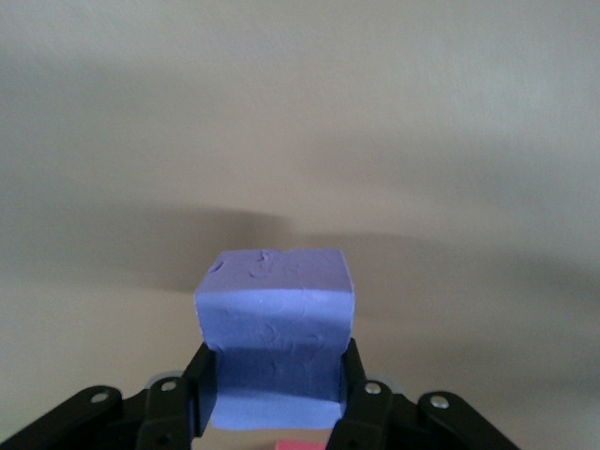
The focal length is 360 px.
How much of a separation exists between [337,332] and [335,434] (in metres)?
0.048

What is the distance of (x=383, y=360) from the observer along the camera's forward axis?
287 mm

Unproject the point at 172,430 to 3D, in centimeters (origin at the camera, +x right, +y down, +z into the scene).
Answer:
(-3.2, 4.9, 8.7)

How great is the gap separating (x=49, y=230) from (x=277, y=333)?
19.6cm

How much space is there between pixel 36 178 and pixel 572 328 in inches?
15.68

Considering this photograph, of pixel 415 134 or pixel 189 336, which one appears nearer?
pixel 415 134

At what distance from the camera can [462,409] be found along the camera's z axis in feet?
0.341

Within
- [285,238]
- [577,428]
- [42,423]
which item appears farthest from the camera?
[577,428]

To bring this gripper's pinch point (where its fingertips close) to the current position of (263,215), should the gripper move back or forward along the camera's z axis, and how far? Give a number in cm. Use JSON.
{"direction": "forward", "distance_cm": 7.6}

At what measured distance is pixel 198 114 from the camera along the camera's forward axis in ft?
0.708

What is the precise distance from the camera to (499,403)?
308mm

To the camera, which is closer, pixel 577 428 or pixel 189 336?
pixel 189 336

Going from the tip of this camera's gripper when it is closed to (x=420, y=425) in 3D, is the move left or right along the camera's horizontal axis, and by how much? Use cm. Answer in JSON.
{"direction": "right", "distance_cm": 4.5}

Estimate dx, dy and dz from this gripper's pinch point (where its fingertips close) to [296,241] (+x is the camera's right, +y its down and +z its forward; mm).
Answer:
(6, -54, 84)

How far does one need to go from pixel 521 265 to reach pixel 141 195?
10.52 inches

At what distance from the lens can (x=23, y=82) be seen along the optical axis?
20.7 cm

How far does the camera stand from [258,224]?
0.243 meters

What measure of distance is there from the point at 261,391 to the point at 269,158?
5.39 inches

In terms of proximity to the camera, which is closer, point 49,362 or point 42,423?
point 42,423

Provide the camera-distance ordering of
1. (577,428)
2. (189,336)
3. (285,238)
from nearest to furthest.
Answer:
(285,238)
(189,336)
(577,428)

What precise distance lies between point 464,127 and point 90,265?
26.4cm

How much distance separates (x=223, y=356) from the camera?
13.9cm

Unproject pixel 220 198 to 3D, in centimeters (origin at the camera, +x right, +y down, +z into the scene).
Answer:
(-5.3, -2.0, 23.5)

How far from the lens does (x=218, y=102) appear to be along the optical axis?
0.701 ft

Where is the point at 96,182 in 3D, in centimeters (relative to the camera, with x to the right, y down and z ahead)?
(-13.1, -3.0, 22.9)

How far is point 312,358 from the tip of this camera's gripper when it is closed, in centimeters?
3.4

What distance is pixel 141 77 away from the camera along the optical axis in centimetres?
20.8
